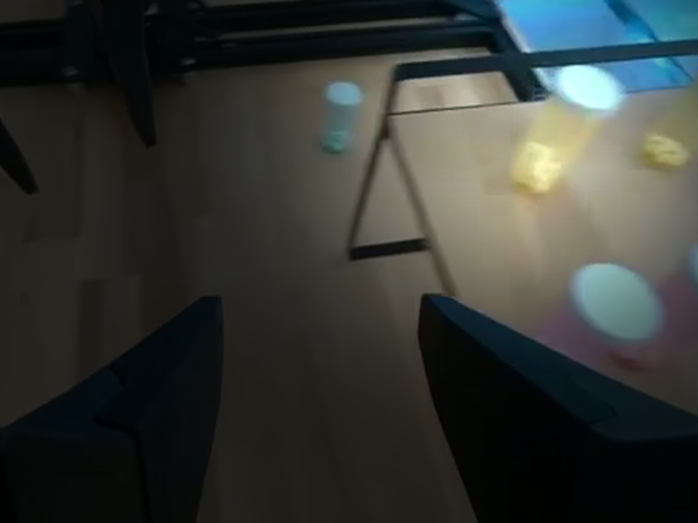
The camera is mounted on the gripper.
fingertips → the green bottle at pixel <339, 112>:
342 mm
